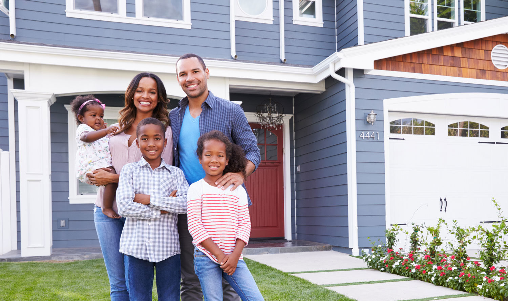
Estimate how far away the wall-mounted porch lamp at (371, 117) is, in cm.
614.5
